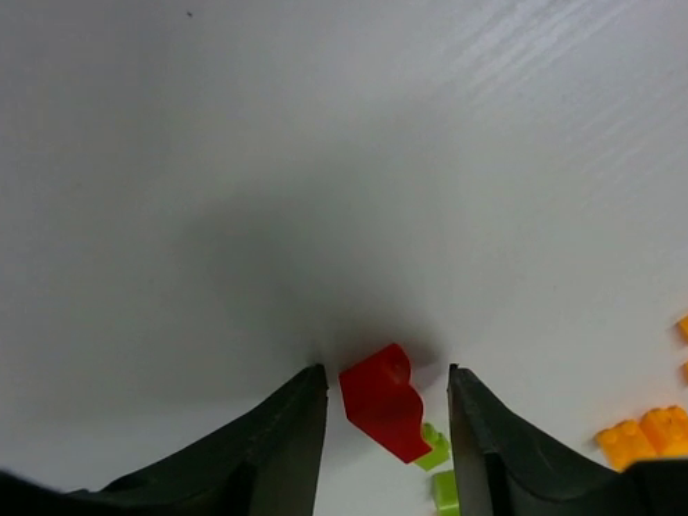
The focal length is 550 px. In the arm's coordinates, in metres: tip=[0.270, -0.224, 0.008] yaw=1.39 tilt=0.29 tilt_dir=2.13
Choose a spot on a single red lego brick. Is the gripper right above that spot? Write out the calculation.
Single red lego brick: pixel (383, 401)
Going straight down, the gripper lands at: (384, 376)
Gap right in the image ≈ -0.002 m
Gap up in the image ≈ 0.000 m
Image right, in the arm's axes = (cos(yaw), sin(yaw)) = (cos(1.39), sin(1.39)) = (0.180, 0.984)
Image up, in the arm's axes = (-sin(yaw), cos(yaw)) = (-0.984, 0.180)
Move = gap right × image right + gap up × image up = -0.002 × (0.180, 0.984) + 0.000 × (-0.984, 0.180) = (0.000, -0.002) m
Target = tip + move = (0.270, -0.224) + (0.000, -0.002) = (0.270, -0.226) m
Distance to move = √(0.000² + (-0.002)²) = 0.002 m
Lined up (within 0.02 m)? 0.002 < 0.02, so yes
